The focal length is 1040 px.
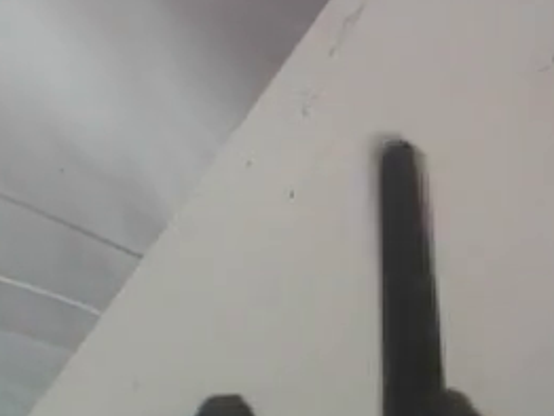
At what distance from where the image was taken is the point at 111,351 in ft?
1.378

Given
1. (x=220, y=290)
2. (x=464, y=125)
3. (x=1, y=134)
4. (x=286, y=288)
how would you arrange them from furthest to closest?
(x=1, y=134)
(x=220, y=290)
(x=286, y=288)
(x=464, y=125)

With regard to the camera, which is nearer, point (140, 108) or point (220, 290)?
point (220, 290)

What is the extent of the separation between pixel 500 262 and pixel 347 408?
0.182 feet

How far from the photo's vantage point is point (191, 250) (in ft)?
1.262

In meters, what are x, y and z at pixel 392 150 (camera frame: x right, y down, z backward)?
(0.031, -0.015, -0.278)

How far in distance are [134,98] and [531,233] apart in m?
0.308

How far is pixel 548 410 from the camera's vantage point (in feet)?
0.615

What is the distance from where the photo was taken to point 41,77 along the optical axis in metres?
0.485

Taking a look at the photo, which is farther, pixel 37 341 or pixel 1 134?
pixel 37 341

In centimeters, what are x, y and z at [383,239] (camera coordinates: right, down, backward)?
(2.7, 0.8, -26.4)

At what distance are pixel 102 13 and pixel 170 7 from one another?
0.098ft

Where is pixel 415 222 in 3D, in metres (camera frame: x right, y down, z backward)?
(0.034, 0.004, -0.254)

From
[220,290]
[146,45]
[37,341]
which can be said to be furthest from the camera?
[37,341]

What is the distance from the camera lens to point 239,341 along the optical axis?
315mm

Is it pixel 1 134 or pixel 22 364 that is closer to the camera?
pixel 1 134

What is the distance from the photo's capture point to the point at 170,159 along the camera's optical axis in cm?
51.5

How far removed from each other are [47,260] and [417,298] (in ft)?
1.183

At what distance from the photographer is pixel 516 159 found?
0.227 metres

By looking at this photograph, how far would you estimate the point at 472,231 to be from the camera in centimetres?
23.1

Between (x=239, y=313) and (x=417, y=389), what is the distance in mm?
108

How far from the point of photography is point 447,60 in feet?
0.897

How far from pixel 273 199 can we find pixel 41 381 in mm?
337
